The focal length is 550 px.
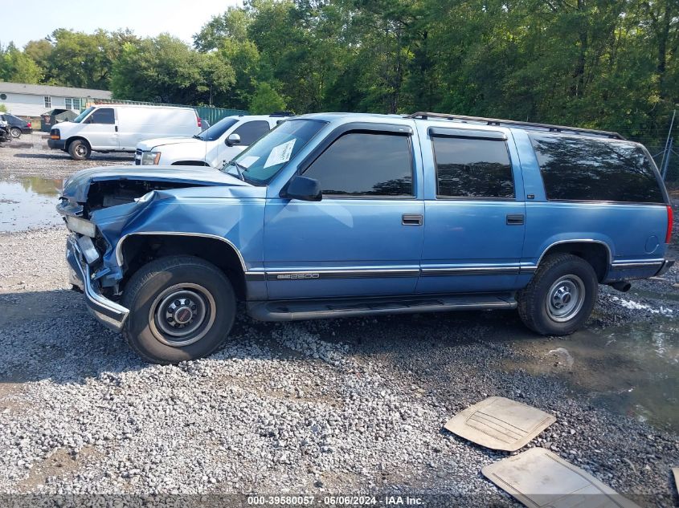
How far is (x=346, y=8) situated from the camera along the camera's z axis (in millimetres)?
35281

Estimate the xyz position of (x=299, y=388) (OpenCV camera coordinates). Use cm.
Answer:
(-30, 102, 417)

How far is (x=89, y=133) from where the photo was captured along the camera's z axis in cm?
2109

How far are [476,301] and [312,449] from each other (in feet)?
8.03

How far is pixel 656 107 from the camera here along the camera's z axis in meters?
17.6

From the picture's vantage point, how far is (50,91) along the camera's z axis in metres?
64.2

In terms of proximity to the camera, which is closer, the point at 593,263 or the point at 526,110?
the point at 593,263

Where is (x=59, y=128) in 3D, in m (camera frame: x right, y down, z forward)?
(-10.73, -4.80, 21.06)

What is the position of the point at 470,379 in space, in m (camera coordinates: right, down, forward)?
(1.08, 1.04, 4.52)

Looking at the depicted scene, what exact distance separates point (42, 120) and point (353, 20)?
23.0 meters

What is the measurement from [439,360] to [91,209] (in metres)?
3.23

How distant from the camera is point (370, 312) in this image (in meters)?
4.70

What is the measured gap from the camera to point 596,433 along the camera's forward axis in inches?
149

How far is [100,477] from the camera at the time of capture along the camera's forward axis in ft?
9.89

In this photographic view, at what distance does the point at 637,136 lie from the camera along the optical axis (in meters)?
18.0

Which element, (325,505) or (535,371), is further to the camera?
(535,371)

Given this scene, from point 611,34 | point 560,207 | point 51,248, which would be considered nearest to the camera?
point 560,207

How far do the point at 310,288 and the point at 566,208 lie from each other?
105 inches

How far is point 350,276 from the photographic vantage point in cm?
465

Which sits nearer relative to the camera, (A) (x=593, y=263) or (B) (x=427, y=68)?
(A) (x=593, y=263)

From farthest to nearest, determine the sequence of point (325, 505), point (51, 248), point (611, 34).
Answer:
point (611, 34)
point (51, 248)
point (325, 505)

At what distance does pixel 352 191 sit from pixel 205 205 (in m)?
1.22

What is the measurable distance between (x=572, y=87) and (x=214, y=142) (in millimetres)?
14505
